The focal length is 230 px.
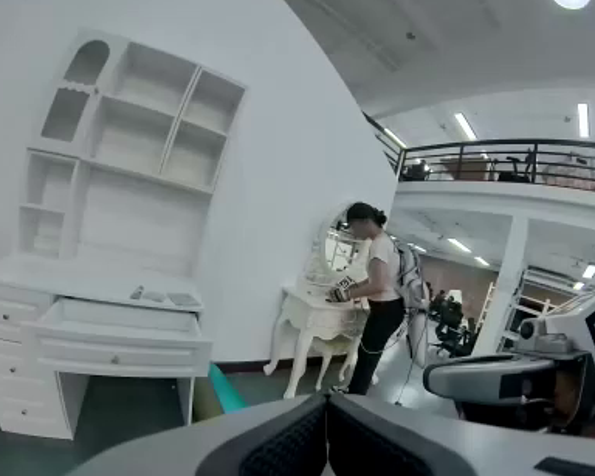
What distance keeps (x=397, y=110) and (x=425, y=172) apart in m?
1.455

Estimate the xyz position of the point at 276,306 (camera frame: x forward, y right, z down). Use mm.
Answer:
(1817, -174, 540)

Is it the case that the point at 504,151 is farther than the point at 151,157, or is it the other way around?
the point at 504,151

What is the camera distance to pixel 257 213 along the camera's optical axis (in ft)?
5.476

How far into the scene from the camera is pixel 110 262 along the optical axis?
1.166 metres

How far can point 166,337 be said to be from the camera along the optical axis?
65.7cm

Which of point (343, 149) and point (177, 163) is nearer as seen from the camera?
point (177, 163)

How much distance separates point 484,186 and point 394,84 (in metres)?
2.881

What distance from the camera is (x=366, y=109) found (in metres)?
4.894

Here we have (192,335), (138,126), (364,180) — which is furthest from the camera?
(364,180)

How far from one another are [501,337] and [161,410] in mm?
3908

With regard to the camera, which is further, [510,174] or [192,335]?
[510,174]

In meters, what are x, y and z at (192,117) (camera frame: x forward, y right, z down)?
(1.359, -0.641, -0.751)

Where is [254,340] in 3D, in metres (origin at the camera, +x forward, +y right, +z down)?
(1.743, -0.353, 0.803)

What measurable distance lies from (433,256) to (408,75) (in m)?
4.275

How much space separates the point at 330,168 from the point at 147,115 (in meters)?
1.344

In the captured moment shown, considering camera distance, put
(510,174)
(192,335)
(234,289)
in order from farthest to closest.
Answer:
1. (510,174)
2. (234,289)
3. (192,335)

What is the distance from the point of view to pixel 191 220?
142.9 cm

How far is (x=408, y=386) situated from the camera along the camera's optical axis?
6.968 feet

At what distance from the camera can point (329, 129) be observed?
6.180ft

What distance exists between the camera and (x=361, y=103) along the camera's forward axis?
15.997 feet

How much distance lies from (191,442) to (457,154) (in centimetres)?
507.6

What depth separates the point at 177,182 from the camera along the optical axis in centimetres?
116.0
